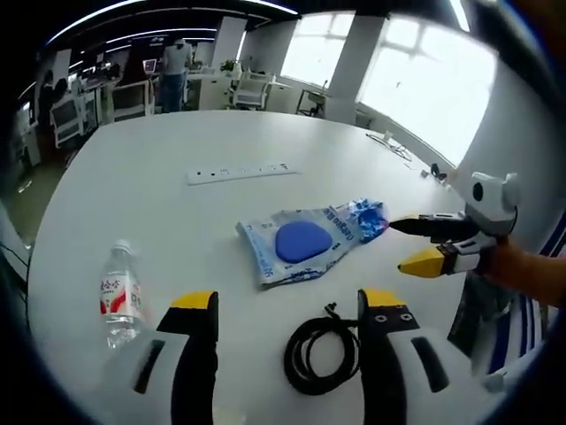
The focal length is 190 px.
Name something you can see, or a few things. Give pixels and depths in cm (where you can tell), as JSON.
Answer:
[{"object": "white power strip", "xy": [239, 172], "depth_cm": 42.9}, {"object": "blue printed packet", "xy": [364, 216], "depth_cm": 40.0}, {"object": "white table", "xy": [159, 204], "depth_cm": 29.2}, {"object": "coiled black cable", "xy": [321, 354]}, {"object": "water bottle", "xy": [119, 297]}]

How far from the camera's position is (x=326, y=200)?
43.9 centimetres

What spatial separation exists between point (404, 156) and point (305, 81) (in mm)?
2933

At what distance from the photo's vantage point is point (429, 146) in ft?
5.424

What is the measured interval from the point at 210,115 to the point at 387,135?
1.438 meters

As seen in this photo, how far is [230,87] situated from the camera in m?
2.386

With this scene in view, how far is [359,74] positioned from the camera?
2.098m

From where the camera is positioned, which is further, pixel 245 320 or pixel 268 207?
pixel 268 207

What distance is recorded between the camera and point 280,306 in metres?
0.228

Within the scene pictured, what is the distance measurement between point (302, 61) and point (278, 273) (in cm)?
426.8

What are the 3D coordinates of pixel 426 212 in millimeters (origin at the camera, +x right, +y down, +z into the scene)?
(544, 5, 584)

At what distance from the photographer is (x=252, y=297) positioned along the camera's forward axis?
0.747ft

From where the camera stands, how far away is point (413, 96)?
1.636 metres

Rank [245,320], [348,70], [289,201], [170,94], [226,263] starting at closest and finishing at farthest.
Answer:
[245,320] < [226,263] < [289,201] < [170,94] < [348,70]

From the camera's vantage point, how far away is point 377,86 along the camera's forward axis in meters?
2.015

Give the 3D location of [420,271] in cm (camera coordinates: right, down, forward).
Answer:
(13.2, 6.0, 14.4)

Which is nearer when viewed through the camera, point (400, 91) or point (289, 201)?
point (289, 201)

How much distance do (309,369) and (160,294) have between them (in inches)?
8.32
